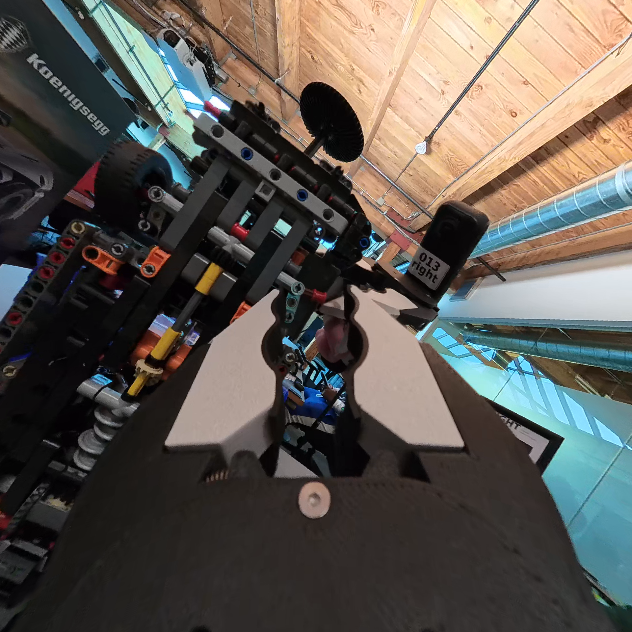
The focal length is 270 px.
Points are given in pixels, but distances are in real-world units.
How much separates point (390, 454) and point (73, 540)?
0.204 feet

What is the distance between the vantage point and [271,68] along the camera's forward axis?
358.6cm

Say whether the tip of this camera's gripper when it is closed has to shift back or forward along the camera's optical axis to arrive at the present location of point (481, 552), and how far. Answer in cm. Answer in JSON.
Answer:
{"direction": "back", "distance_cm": 10.9}

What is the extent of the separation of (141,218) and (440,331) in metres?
4.52

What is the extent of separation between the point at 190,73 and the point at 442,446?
4745mm

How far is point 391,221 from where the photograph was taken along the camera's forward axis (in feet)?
13.26

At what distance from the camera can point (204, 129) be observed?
124mm

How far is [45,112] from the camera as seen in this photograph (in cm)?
18.8

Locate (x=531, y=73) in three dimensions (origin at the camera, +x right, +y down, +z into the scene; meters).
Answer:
(1.577, -1.774, 1.938)

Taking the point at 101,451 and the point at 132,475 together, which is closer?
the point at 132,475

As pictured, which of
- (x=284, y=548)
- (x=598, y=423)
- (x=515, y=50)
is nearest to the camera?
(x=284, y=548)

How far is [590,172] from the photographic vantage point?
2.20 meters

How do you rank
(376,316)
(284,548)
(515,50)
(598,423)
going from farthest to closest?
(515,50)
(598,423)
(376,316)
(284,548)

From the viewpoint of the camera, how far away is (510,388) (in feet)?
7.65

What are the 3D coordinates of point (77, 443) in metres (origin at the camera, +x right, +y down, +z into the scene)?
(-0.121, 0.065, 0.135)

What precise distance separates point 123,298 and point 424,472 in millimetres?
141

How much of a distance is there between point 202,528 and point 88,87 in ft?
0.98

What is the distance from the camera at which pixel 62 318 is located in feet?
0.41

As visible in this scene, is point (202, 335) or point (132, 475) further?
point (202, 335)

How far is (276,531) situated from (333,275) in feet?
0.40

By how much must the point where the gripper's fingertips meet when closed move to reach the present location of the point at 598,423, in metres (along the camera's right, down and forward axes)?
(1.742, 0.679, 1.485)

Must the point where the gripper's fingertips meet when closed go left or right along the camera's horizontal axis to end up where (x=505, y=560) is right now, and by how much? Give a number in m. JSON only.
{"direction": "right", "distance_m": 0.030}

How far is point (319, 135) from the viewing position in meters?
1.36

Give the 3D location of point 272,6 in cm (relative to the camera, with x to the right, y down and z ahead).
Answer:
(-46.6, -331.3, 283.5)

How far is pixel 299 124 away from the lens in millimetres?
3945

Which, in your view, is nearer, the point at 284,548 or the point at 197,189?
the point at 284,548

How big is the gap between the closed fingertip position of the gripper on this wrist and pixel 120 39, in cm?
721.8
